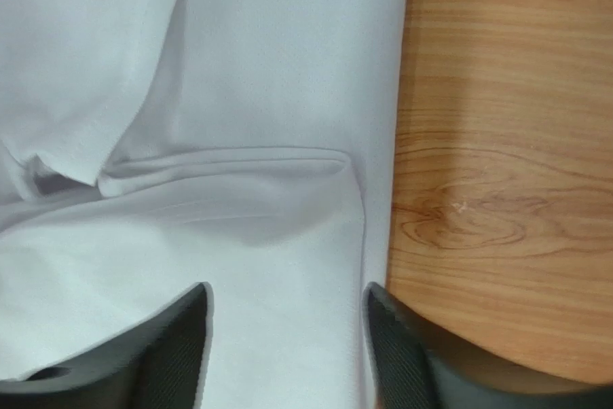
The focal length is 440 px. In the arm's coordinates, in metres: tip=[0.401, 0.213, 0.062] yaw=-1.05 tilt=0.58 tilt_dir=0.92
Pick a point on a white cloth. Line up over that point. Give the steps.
White cloth: at (153, 129)
Where the gripper would land: (313, 248)
Gap right in the picture ≈ -0.070 m
Gap up in the picture ≈ 0.047 m
Picture right, in the arm's axes = (cos(yaw), sin(yaw)) = (cos(-1.05), sin(-1.05)) = (0.498, -0.867)
Picture up, in the arm's axes = (-sin(yaw), cos(yaw)) = (0.867, 0.498)
Move = gap right × picture right + gap up × picture up = -0.070 × (0.498, -0.867) + 0.047 × (0.867, 0.498) = (0.006, 0.084) m
Goal = tip + move = (0.401, 0.213) + (0.006, 0.084) = (0.407, 0.297) m
Length of the move = √(0.006² + 0.084²) = 0.084 m
Lined up already (within 0.02 m)? 0.084 ≥ 0.02, so no
